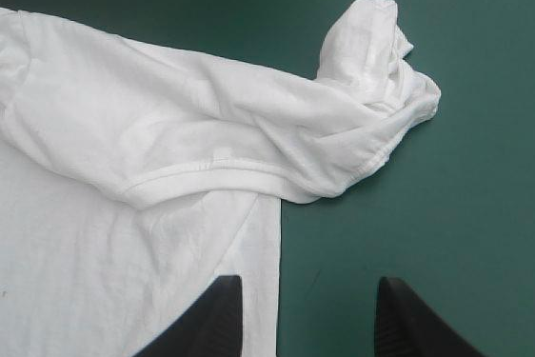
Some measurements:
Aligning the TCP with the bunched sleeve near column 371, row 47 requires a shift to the right.
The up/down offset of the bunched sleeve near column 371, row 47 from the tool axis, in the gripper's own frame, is 0.044 m up.
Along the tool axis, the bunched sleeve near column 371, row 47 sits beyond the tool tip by 0.288 m.
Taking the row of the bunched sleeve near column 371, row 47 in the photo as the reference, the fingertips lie below it.
